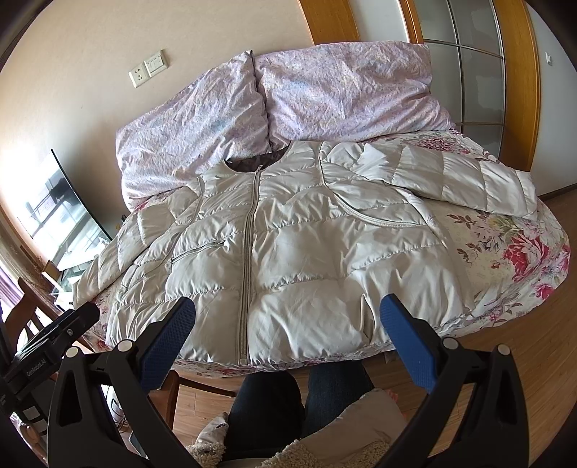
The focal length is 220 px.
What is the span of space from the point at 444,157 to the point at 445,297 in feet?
1.11

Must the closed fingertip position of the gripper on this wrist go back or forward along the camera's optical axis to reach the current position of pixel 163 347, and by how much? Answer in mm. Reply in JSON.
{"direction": "back", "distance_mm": 55}

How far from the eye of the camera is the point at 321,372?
39.8 centimetres

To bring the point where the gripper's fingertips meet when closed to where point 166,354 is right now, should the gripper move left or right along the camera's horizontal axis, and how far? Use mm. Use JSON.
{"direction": "left", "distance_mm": 53}

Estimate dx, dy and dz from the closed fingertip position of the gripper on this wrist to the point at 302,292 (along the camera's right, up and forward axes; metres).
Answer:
(0.015, -0.028, 0.115)

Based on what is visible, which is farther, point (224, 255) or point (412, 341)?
point (224, 255)

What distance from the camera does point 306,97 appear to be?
0.54 metres

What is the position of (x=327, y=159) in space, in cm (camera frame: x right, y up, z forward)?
(9.2, 17.2, 48.3)

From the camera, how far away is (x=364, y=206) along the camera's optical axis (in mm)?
324

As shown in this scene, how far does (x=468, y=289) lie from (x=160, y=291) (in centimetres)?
44.3

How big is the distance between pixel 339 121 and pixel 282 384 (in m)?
0.73

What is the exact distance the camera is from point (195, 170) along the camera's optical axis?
64.2 centimetres

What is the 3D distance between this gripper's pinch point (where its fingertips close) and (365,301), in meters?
0.12

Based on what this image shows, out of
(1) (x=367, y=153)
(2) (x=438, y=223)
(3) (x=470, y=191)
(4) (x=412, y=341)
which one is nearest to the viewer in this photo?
(4) (x=412, y=341)

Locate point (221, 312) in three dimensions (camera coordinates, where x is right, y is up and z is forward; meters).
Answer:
(-0.080, -0.094, 0.248)

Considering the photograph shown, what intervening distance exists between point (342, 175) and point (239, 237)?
230mm

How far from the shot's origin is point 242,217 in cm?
36.8

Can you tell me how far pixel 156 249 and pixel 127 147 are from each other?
58.1cm

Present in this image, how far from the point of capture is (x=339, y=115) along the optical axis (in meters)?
0.54

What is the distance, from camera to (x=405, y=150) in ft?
1.32

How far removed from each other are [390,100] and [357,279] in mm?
543

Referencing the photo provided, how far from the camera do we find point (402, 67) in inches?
18.22

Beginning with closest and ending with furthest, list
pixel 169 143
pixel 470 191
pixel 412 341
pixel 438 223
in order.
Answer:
1. pixel 412 341
2. pixel 438 223
3. pixel 470 191
4. pixel 169 143

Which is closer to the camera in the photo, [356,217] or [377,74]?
[356,217]

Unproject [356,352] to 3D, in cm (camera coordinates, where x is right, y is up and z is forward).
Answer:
(7.6, -13.1, 21.3)

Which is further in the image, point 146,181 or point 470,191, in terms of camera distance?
point 146,181

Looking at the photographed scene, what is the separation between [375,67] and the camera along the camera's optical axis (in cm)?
46.9
